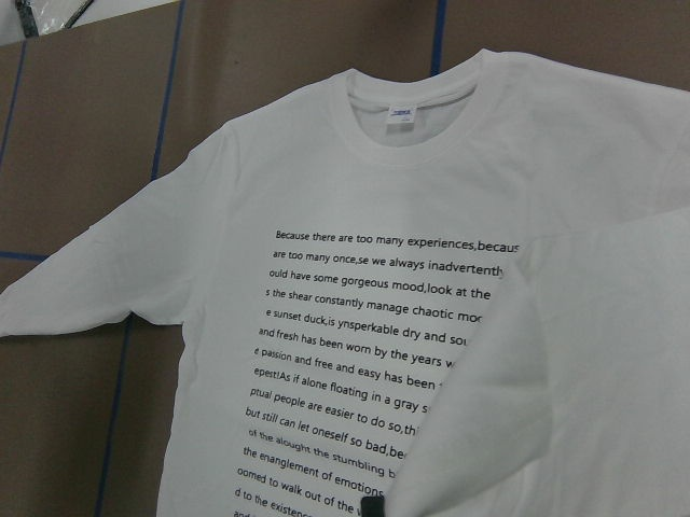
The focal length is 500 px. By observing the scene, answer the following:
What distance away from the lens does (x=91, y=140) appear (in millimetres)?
777

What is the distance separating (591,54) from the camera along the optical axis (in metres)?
0.455

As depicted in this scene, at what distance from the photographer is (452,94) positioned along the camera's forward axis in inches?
20.17

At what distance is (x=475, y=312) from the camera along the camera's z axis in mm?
461

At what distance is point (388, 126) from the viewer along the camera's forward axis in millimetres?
540

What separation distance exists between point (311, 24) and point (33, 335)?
616mm

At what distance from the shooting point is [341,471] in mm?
498

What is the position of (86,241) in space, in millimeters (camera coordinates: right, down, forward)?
(-386, -23, 740)

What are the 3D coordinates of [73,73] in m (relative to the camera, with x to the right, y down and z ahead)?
(-0.453, -0.305, 0.827)

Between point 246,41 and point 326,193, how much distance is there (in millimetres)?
258

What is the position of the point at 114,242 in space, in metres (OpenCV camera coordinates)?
(-0.330, -0.020, 0.712)

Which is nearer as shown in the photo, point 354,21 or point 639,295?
point 639,295

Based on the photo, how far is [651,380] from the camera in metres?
0.368

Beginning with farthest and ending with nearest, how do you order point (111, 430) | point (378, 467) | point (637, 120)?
point (111, 430) > point (378, 467) > point (637, 120)

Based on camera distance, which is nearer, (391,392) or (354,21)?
(391,392)

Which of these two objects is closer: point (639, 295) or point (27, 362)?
point (639, 295)

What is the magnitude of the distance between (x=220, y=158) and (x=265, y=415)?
325mm

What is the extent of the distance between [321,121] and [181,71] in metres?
0.261

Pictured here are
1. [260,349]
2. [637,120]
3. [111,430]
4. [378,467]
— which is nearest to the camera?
[637,120]

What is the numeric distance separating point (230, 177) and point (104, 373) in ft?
1.059

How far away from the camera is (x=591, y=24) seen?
1.507 feet

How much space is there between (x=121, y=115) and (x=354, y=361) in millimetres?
531

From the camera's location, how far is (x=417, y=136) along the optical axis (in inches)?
20.57
